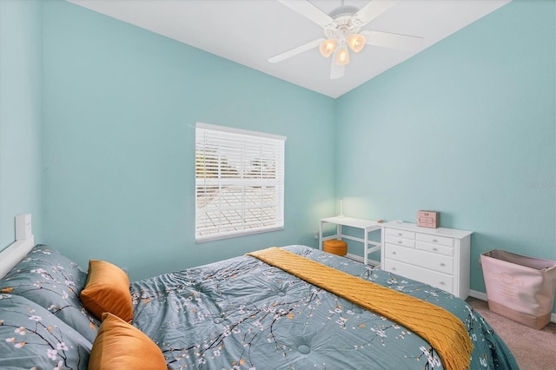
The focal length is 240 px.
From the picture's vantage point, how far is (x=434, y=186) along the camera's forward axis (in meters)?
2.97

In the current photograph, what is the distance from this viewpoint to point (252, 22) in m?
2.32

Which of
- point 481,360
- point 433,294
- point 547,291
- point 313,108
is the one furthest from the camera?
point 313,108

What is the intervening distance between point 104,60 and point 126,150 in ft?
2.68

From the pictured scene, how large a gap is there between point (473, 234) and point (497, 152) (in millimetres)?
920

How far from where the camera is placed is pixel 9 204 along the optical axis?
130cm

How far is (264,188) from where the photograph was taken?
3.34m

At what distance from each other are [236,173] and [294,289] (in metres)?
1.83

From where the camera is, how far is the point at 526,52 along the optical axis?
2303 millimetres

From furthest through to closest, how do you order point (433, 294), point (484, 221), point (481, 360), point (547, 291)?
point (484, 221), point (547, 291), point (433, 294), point (481, 360)

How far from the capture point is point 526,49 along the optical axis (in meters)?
2.30

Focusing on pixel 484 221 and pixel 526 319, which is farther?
pixel 484 221

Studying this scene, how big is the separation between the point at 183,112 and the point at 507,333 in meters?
3.64

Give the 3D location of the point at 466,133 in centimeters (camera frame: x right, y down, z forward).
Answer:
(215, -59, 271)

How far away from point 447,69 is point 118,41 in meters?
3.56

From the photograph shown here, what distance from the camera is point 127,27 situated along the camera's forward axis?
2.24 metres

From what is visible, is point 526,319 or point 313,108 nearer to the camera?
point 526,319

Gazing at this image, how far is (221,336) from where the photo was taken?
1.11 metres

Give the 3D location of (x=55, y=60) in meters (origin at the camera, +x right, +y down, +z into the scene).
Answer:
(-1.83, -1.02, 1.94)

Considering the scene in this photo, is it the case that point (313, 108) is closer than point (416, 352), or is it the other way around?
point (416, 352)

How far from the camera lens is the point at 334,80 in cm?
346

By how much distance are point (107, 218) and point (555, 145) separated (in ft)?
13.7

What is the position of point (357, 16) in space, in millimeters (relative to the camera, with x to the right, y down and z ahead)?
(527, -1114, 1567)
